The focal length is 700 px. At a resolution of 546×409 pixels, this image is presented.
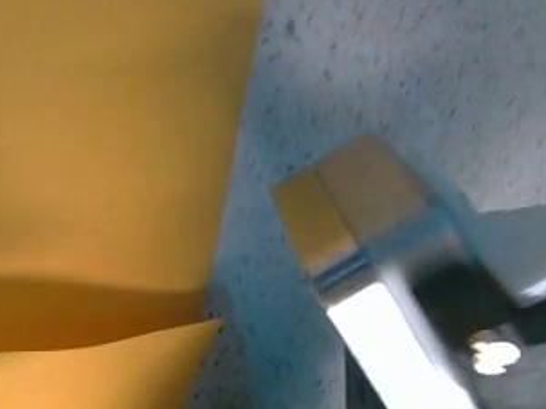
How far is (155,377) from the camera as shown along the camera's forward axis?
0.506 feet

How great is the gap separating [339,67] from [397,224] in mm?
98

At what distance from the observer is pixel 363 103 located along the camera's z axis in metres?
0.207

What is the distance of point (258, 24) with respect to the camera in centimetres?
16.5

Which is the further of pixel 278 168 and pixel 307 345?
pixel 307 345

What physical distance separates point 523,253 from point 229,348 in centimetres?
9.5

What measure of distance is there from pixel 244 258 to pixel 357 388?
4.2 cm

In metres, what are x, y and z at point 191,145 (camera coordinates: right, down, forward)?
(-0.018, -0.013, 0.154)

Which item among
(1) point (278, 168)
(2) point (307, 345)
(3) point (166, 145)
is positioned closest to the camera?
(3) point (166, 145)

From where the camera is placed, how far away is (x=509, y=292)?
3.87 inches

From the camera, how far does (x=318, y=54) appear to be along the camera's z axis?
186mm

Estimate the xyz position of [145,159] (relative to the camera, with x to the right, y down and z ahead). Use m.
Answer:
(-0.027, -0.009, 0.144)

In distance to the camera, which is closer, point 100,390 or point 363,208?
point 363,208

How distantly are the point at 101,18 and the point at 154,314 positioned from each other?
0.209 ft

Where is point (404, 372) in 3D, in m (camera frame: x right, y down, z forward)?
(0.019, 0.025, 0.104)

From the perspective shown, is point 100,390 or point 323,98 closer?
point 100,390

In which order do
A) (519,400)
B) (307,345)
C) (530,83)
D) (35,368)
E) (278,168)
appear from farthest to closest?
(530,83)
(307,345)
(278,168)
(35,368)
(519,400)

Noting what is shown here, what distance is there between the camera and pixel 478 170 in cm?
28.2

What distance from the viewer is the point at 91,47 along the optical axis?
129 mm

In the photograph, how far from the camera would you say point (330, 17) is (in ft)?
0.615

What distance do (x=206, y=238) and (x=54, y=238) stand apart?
0.043 meters

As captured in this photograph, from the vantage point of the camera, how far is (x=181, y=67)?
14.8cm
